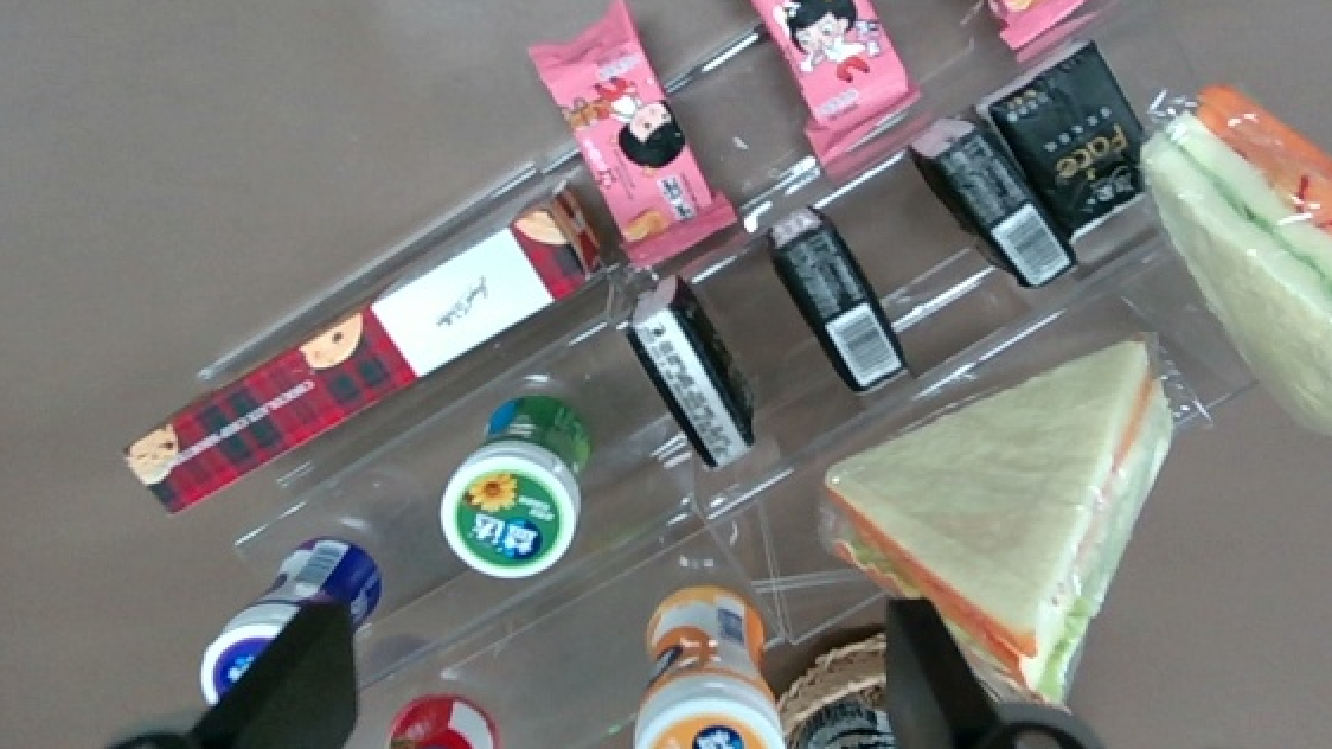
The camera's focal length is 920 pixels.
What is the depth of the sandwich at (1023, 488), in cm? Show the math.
Real span ≈ 8.9 cm
Edges: (900, 436), (1129, 533)
Apparent span = √((1129 − 900)² + (533 − 436)²) = 249 px
Depth = focal length × real span ÷ apparent span = 920 × 8.9 ÷ 249 = 32.9 cm
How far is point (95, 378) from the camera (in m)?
0.540
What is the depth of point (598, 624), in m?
0.549
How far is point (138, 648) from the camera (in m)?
0.576
